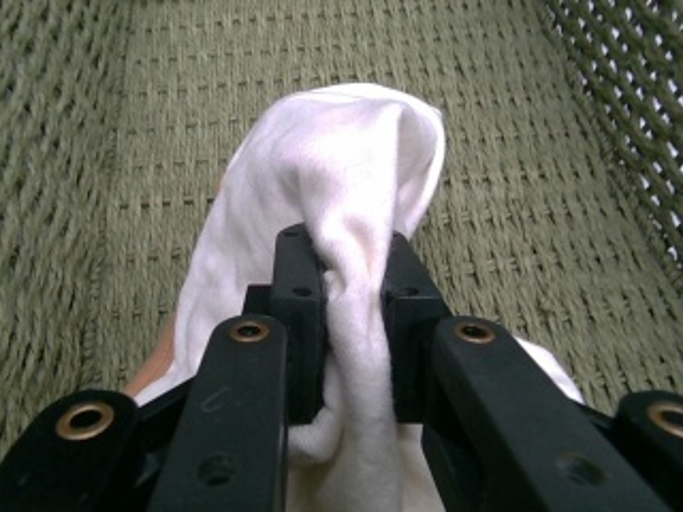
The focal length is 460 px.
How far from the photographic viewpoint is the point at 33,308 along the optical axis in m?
0.147

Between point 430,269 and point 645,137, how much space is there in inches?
4.51

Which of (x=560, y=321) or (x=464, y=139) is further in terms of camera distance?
(x=464, y=139)

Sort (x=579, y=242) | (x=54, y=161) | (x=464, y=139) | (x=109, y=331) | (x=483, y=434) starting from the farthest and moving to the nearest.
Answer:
(x=464, y=139) > (x=579, y=242) > (x=109, y=331) > (x=54, y=161) > (x=483, y=434)

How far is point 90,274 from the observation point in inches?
7.53

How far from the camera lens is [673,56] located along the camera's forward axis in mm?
200

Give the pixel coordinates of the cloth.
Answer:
(334,161)

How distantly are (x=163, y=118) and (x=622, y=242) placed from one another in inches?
9.15

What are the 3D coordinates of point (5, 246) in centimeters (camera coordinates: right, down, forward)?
(-10.3, -0.3, 13.3)

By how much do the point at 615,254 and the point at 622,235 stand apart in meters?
0.011

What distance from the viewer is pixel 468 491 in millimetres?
65

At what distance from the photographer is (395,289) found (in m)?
0.088

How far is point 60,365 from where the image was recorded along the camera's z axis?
159 millimetres

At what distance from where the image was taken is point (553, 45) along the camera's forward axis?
0.904 feet

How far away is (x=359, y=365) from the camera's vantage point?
0.275 ft

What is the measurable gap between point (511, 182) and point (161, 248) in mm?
170

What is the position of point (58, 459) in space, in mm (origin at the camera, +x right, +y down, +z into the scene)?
(-32, 23, 50)

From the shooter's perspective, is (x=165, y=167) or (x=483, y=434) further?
(x=165, y=167)
